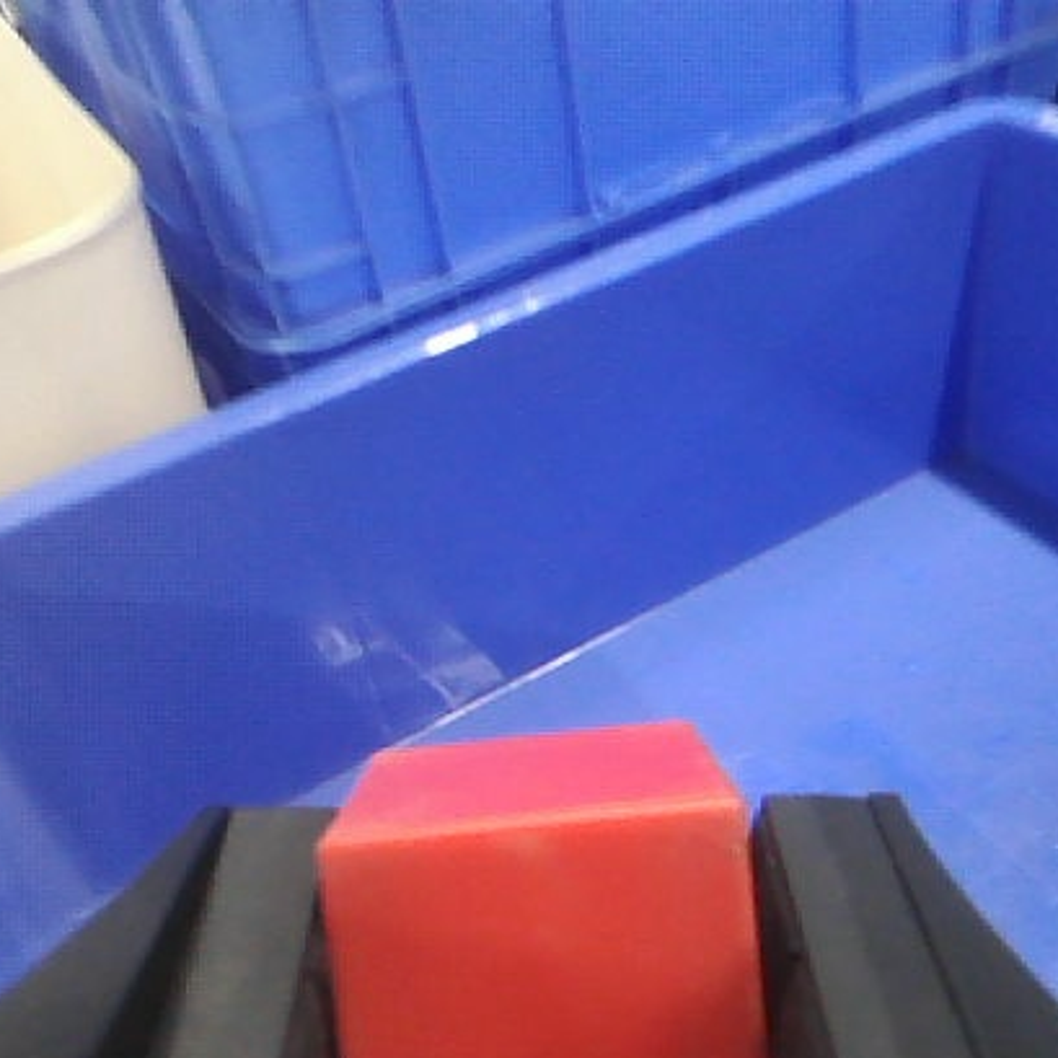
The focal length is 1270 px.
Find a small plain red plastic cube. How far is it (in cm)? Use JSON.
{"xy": [541, 932], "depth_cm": 9.9}
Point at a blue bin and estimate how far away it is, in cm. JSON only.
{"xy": [960, 464], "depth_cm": 59.9}
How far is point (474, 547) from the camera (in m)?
0.488
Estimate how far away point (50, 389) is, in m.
0.430
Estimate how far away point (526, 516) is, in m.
0.494
